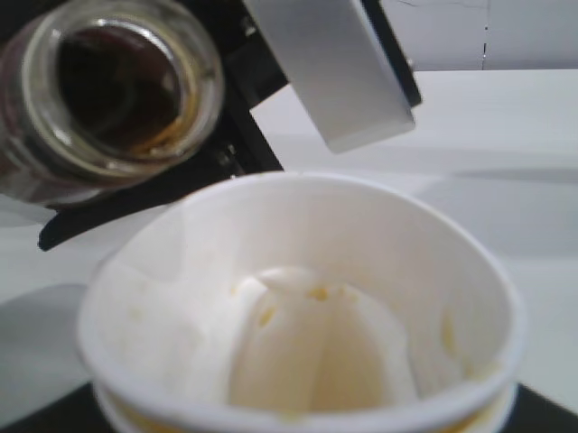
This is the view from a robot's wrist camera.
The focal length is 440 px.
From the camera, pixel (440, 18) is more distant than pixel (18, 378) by 36.0 centimetres.
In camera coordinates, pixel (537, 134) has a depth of 39.7 centimetres.
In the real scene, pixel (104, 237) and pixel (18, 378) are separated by 12.1 centimetres, point to point.
